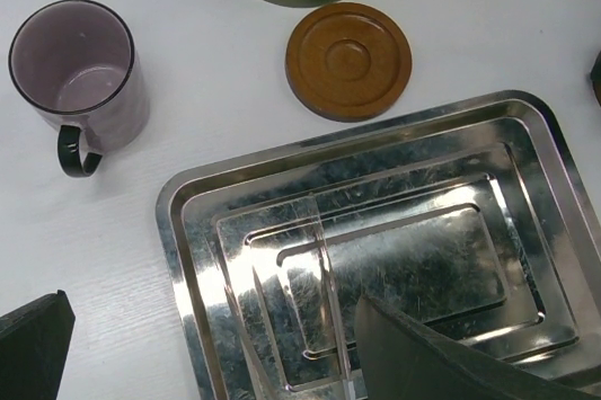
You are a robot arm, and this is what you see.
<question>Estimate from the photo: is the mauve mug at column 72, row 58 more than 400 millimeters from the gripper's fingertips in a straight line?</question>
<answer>nope</answer>
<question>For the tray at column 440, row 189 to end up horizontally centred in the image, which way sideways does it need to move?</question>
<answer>left</answer>
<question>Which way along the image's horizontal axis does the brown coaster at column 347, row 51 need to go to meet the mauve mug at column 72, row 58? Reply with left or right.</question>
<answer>left</answer>
